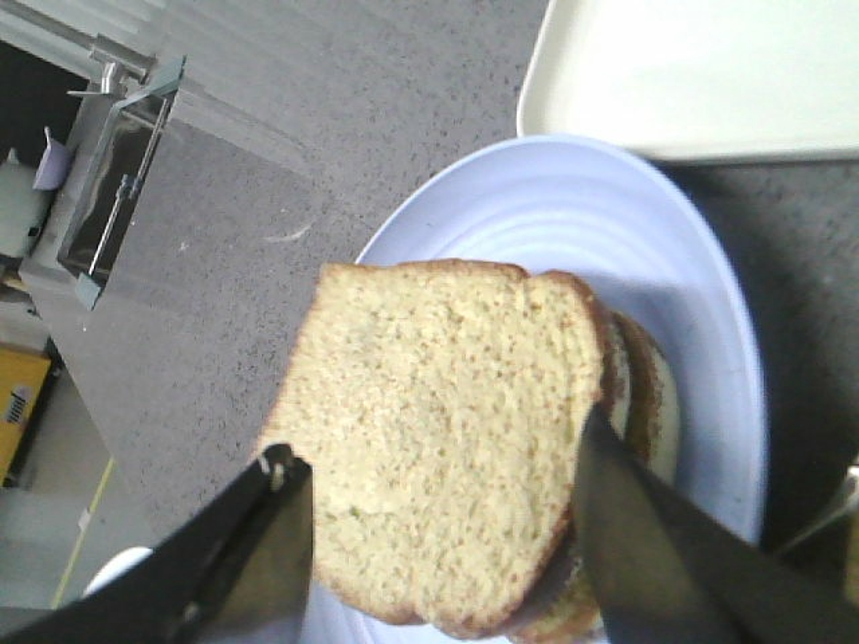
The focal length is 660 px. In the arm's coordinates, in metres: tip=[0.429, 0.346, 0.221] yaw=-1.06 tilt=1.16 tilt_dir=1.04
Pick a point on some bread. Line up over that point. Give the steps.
Bread: at (443, 385)
Spot straight below the gripper: (734, 557)
Error right in the image: about -0.048 m
Error up in the image: about 0.050 m
Image right, in the arm's axes = (cos(yaw), sin(yaw)) = (cos(-1.06), sin(-1.06)) = (0.489, -0.872)
Image up, in the arm's axes = (-sin(yaw), cos(yaw)) = (0.872, 0.489)
Move = error right * image right + error up * image up = -0.048 * (0.489, -0.872) + 0.050 * (0.872, 0.489) = (0.020, 0.066) m
New position = tip + move = (0.429, 0.346) + (0.020, 0.066) = (0.449, 0.412) m
Distance to move = sqrt(0.020^2 + 0.066^2) = 0.069 m
Lined up to begin with (within 0.02 m)? 0.069 >= 0.02, so no
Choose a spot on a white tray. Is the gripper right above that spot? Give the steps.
White tray: at (666, 79)
Spot straight below the gripper: (734, 557)
Error right in the image: about 0.022 m, ignoring height (the point only appears left of the landing spot because of the viewpoint)
Error up in the image: about 0.155 m
Image right, in the arm's axes = (cos(yaw), sin(yaw)) = (cos(-1.06), sin(-1.06)) = (0.489, -0.872)
Image up, in the arm's axes = (-sin(yaw), cos(yaw)) = (0.872, 0.489)
Move = error right * image right + error up * image up = 0.022 * (0.489, -0.872) + 0.155 * (0.872, 0.489) = (0.146, 0.057) m
New position = tip + move = (0.429, 0.346) + (0.146, 0.057) = (0.575, 0.403) m
Distance to move = sqrt(0.146^2 + 0.057^2) = 0.157 m
Lined up (within 0.02 m)? 0.157 >= 0.02, so no
